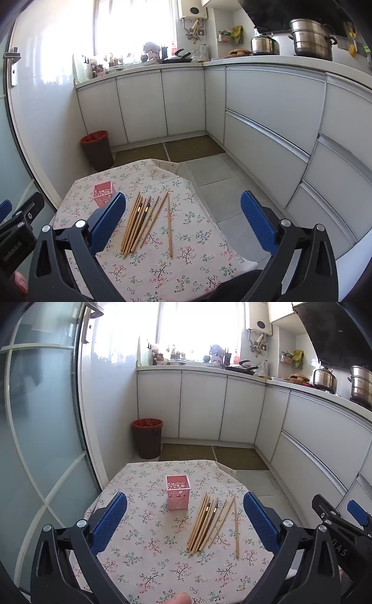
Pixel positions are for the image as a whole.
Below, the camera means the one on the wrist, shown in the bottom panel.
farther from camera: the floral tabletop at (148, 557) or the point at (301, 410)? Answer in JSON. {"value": "point at (301, 410)"}
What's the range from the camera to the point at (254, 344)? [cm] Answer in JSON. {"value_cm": 123.1}
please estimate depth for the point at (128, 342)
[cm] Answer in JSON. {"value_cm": 74.7}
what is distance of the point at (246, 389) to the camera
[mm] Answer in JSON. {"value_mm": 1132}
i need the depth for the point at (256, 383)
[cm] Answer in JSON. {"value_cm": 109.4}
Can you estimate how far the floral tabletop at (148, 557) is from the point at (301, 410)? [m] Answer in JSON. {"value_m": 1.090}
